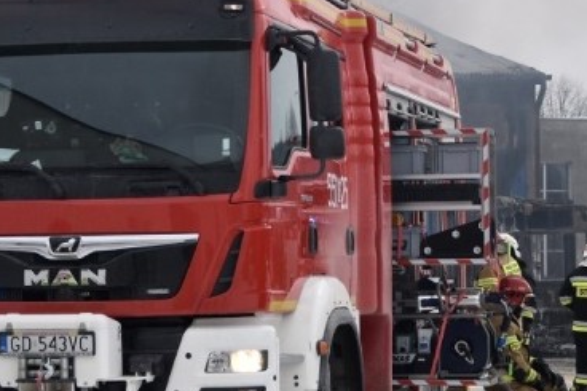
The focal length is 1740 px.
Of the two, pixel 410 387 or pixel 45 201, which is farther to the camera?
pixel 410 387

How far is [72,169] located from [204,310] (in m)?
0.92

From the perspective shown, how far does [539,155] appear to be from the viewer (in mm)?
38266

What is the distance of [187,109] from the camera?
832cm

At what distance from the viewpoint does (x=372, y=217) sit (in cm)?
1025

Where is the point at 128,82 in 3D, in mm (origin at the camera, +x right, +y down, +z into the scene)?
(-796, -546, 8366)

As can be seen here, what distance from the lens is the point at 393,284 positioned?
11042 mm

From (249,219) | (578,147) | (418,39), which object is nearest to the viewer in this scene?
(249,219)

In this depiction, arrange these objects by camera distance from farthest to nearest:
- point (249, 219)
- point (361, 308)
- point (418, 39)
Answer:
point (418, 39) > point (361, 308) > point (249, 219)

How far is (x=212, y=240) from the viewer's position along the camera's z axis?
319 inches

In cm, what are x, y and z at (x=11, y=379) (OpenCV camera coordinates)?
(-131, 85, 803)

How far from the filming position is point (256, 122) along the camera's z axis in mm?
8300

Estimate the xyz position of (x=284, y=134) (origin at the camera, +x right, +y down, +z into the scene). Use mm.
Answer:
(-44, -301, 8630)

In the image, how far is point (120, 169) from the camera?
26.8ft

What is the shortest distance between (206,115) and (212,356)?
1.16 m

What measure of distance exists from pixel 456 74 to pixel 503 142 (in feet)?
6.31

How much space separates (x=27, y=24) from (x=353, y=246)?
2.43 metres

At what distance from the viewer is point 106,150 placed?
8243 millimetres

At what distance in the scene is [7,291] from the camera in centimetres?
821

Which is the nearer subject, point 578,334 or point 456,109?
point 456,109

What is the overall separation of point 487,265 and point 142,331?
13.4 feet

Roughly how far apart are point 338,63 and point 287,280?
43.6 inches

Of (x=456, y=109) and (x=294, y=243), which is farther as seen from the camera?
(x=456, y=109)
